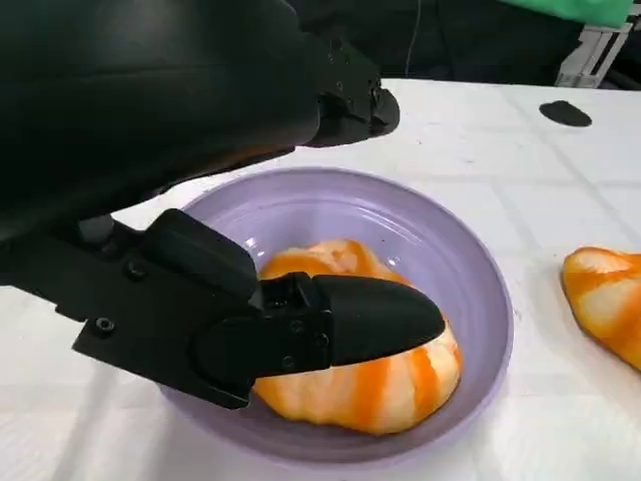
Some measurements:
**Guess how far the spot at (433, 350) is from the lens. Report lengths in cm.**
Estimated at 17.7 cm.

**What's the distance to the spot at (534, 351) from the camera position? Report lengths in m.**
0.222 m, roughly.

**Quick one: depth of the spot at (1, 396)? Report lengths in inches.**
Its depth is about 7.2 in.

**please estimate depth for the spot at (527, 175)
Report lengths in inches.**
The camera is 13.9 in from the spot at (527, 175).

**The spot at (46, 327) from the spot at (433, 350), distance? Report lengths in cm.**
20.2 cm

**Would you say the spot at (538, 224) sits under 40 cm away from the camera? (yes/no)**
Yes

